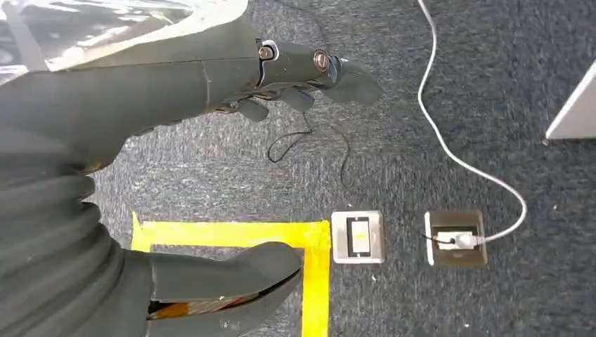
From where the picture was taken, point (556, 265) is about 63.3 cm away.
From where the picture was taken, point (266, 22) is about 92.2 cm away.
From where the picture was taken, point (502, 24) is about 75.6 cm away.
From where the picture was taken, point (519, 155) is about 68.8 cm away.
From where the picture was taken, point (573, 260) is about 62.8 cm away.
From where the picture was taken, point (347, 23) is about 85.7 cm away.
